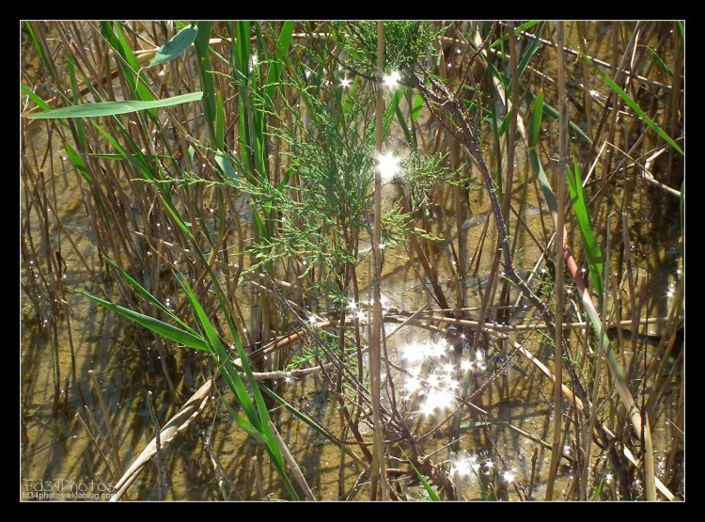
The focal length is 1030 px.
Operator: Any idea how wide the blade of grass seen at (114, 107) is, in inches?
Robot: 0.6 inches.
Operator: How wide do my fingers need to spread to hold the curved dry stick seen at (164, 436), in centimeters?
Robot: 2.0 centimeters.
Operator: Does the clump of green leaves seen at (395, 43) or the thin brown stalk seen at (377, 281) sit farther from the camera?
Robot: The clump of green leaves.
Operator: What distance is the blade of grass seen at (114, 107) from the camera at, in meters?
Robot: 1.176 meters.
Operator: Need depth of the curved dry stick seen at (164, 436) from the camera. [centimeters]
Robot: 139.2 centimeters.
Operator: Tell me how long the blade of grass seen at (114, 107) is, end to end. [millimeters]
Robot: 201 millimeters.
